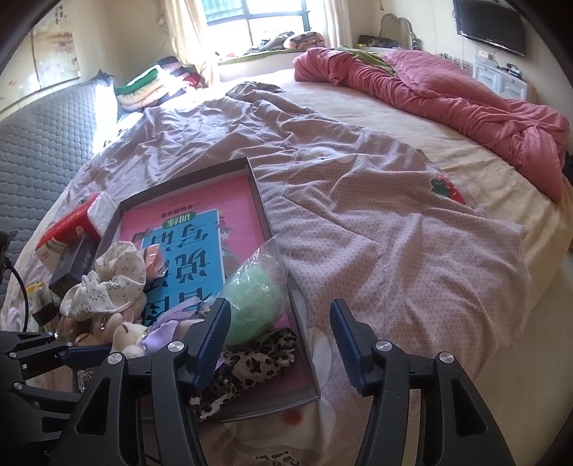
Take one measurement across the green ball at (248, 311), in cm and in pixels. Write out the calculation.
True size ≈ 4.1 cm
Edge pixels: (226, 283), (264, 331)
Apparent size = √((264 − 226)² + (331 − 283)²) = 61 px
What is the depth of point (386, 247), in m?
0.196
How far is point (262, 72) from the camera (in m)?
2.174
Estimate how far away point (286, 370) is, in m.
0.129
